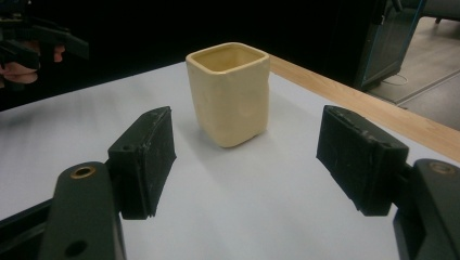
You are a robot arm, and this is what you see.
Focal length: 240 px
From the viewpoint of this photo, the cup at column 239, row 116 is 283 mm away.
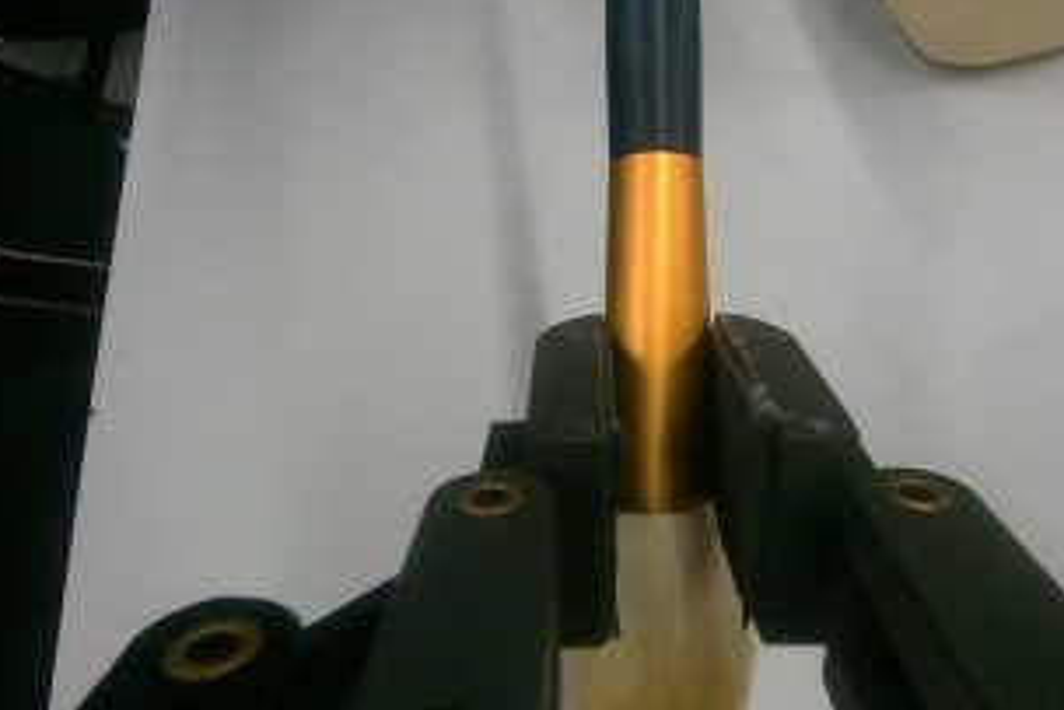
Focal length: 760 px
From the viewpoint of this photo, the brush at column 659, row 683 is 86 mm away.
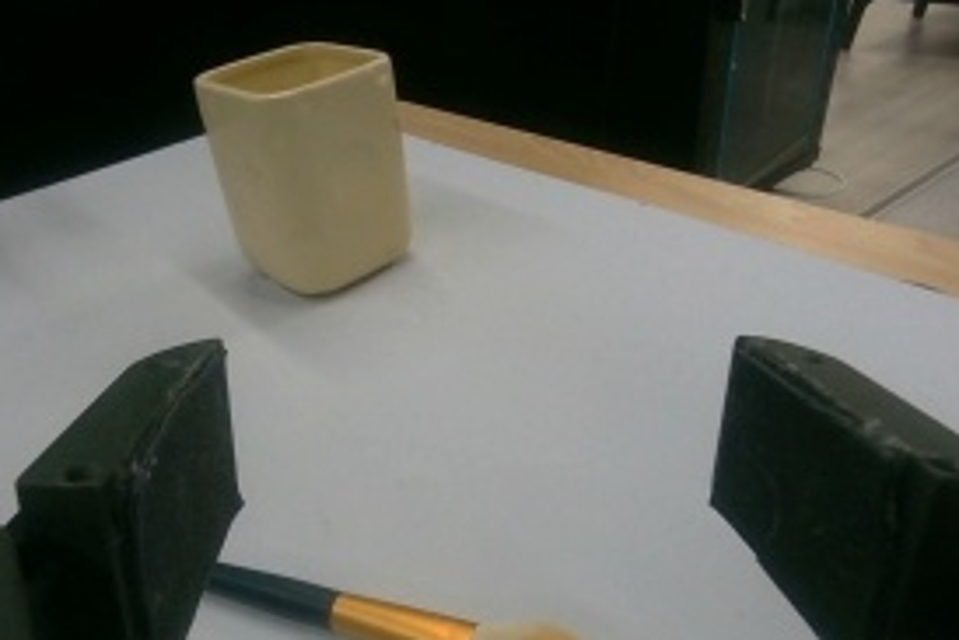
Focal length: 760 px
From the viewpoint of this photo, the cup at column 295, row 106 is 352 mm away.
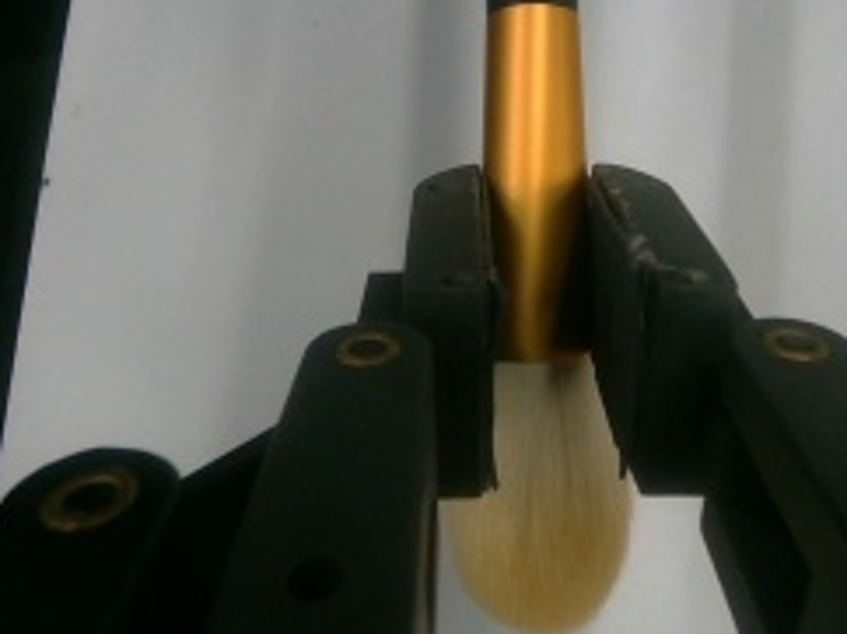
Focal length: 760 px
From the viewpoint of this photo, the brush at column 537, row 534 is 83 mm away.
